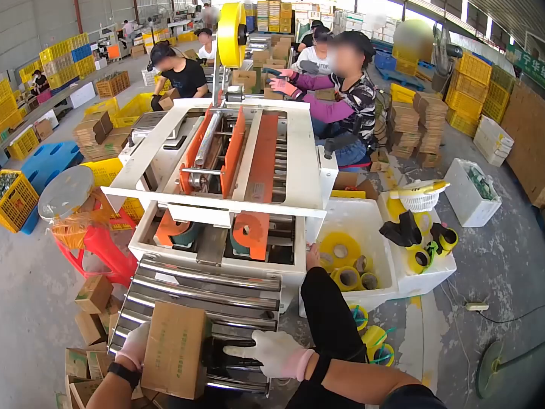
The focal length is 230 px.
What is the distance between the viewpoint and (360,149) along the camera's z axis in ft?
4.59

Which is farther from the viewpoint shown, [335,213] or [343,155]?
[343,155]

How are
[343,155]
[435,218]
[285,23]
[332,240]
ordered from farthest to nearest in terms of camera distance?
[285,23], [343,155], [332,240], [435,218]

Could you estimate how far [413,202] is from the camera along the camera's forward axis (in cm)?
94.3

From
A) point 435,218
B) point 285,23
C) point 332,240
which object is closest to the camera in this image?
point 435,218

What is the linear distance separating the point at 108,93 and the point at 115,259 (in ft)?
12.59

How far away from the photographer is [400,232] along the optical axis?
3.023 ft

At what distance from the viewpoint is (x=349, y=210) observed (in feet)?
4.01

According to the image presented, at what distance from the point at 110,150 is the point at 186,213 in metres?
1.36

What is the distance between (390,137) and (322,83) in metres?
1.13

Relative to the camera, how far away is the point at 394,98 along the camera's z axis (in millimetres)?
2935

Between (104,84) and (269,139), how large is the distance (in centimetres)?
410.1

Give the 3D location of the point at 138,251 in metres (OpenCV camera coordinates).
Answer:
(-0.392, 0.147, 0.594)

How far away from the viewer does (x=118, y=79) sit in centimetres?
309.0

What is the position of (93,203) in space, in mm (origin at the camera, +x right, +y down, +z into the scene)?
(-773, 3, 787)

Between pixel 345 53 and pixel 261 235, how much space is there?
1054 millimetres

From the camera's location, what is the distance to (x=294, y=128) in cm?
70.0

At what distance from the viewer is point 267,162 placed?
0.80 metres

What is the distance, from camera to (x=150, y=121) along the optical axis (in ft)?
4.51

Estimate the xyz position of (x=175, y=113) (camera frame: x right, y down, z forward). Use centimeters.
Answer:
(-35.3, -33.8, 75.3)

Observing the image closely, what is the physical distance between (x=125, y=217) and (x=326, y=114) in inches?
47.80

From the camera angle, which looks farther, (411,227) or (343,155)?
(343,155)

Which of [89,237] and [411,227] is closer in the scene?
[89,237]
